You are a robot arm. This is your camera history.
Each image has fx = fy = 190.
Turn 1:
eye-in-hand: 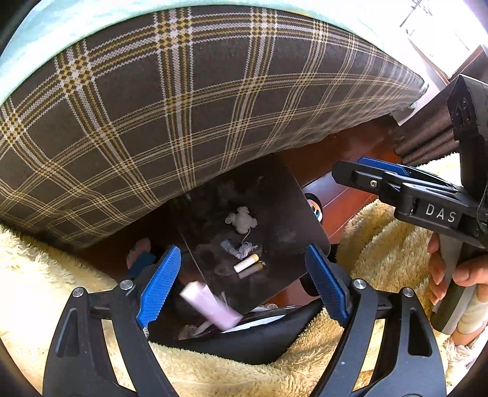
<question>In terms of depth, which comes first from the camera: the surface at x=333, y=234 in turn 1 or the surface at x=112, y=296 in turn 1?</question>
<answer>The surface at x=112, y=296 in turn 1.</answer>
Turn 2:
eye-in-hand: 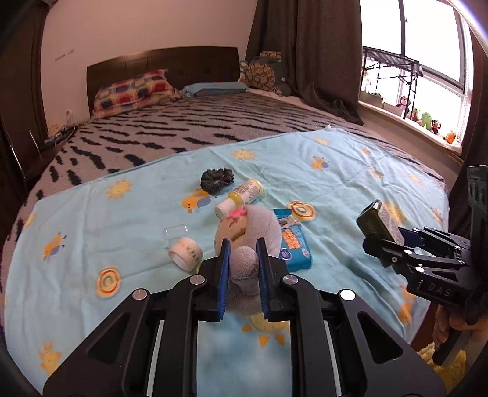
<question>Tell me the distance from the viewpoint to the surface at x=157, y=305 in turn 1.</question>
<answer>6.6 centimeters.</answer>
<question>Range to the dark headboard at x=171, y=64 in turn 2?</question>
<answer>125.3 centimeters.</answer>
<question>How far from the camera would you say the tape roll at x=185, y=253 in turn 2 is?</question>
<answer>18.3 centimeters.</answer>
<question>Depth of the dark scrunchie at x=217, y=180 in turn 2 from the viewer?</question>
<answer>32.0 centimeters.</answer>
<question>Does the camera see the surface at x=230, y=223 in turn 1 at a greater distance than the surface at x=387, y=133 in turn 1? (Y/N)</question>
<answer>N.</answer>
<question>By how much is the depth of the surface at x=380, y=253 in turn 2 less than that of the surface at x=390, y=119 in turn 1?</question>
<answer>83.3 centimeters.</answer>
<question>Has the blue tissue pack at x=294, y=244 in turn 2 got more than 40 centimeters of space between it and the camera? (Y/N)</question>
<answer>N.</answer>
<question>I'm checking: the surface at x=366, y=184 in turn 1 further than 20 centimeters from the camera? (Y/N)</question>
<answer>N.</answer>
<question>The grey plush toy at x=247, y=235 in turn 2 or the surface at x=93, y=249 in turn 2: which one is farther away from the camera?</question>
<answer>The surface at x=93, y=249 in turn 2.</answer>
